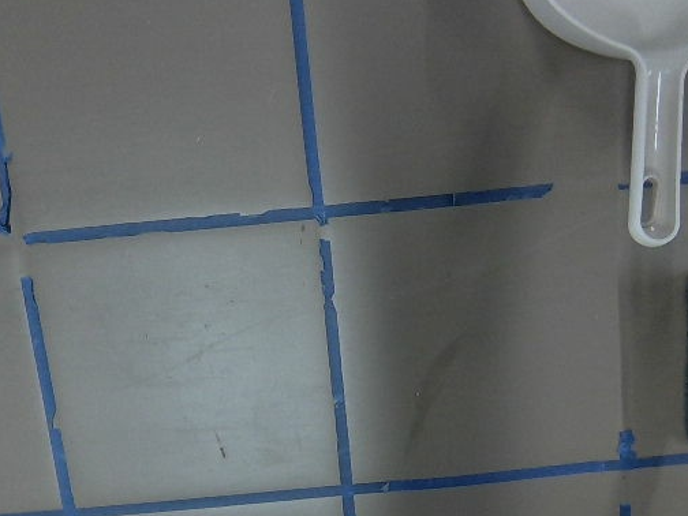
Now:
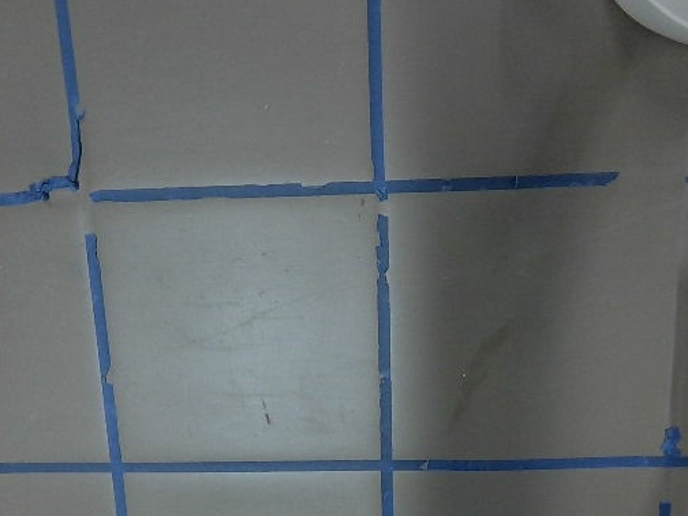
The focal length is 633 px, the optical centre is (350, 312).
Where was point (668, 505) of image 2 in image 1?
[628, 508]
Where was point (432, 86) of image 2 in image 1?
[363, 110]
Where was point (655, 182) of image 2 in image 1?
[589, 191]
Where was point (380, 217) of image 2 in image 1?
[322, 242]
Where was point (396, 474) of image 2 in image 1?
[357, 498]
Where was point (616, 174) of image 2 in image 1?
[550, 185]
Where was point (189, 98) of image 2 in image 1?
[119, 134]
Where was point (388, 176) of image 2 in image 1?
[326, 201]
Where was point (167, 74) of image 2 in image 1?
[95, 111]
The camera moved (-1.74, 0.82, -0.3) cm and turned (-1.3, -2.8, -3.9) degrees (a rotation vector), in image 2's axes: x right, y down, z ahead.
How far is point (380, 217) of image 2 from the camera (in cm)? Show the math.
In image 1: (322, 242)
Lens distortion: small
With the camera's turn undone = (322, 242) rotated by (1.3, 2.8, 3.9) degrees = (358, 227)
Shift in x = 358 − 380 = -22 px
Pixels from centre = 358 − 350 = 8 px
Depth = (focal length × move right − pixels from centre × move ahead) / shift = (633 × (-1.74) − 8 × (-0.3)) / (-22) = (-1101.42 − (-2.4)) / (-22) = -1099.02 / (-22) = 50.0 cm
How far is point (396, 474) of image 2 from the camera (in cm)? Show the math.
In image 1: (357, 498)
Lens distortion: small
With the camera's turn undone = (357, 498) rotated by (1.3, 2.8, 3.9) degrees = (376, 484)
Shift in x = 376 − 396 = -20 px
Pixels from centre = 376 − 350 = 26 px
Depth = (focal length × move right − pixels from centre × move ahead) / shift = (633 × (-1.74) − 26 × (-0.3)) / (-20) = (-1101.42 − (-7.8)) / (-20) = -1093.62 / (-20) = 54.7 cm
